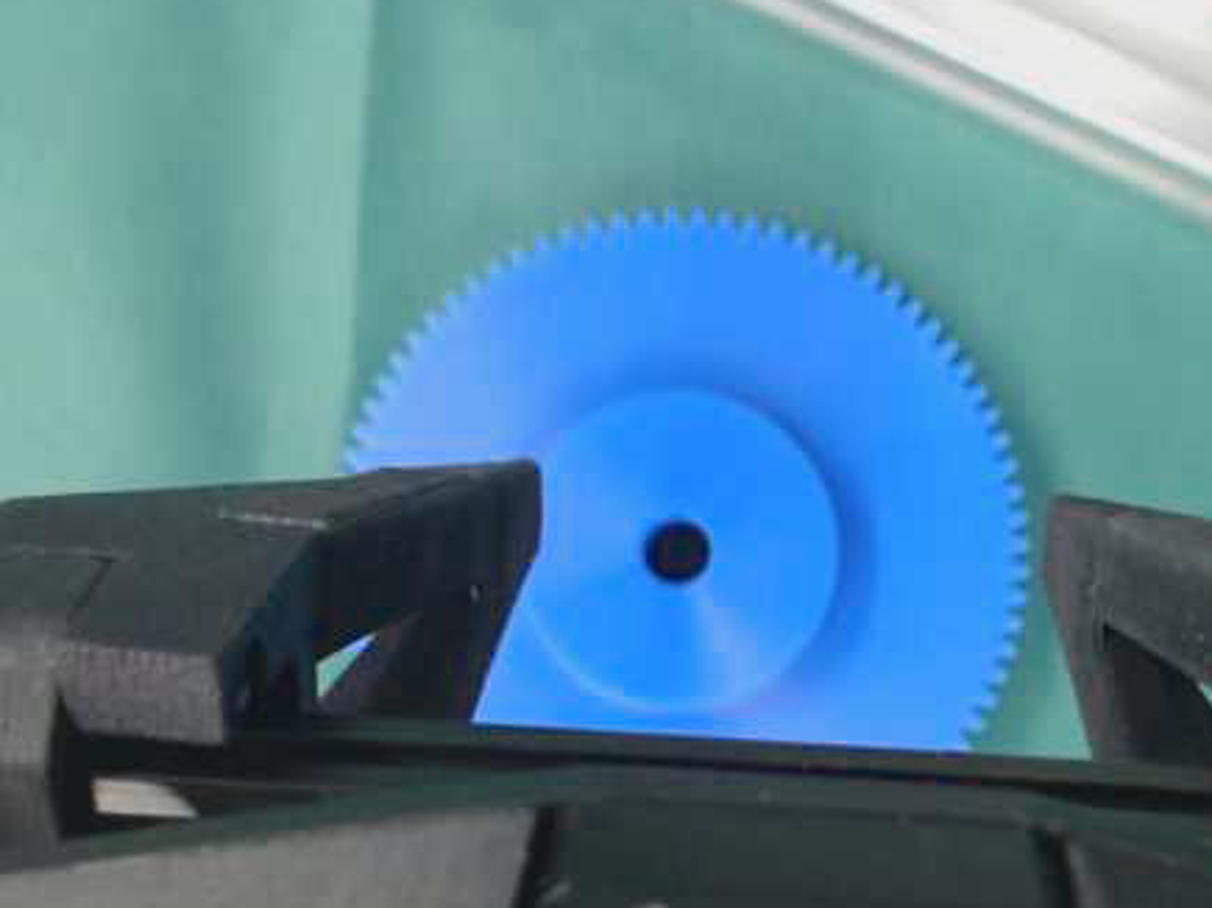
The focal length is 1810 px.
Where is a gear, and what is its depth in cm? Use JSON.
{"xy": [723, 511], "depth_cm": 28.8}
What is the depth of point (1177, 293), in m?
0.29
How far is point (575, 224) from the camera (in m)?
0.29
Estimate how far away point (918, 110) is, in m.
0.29
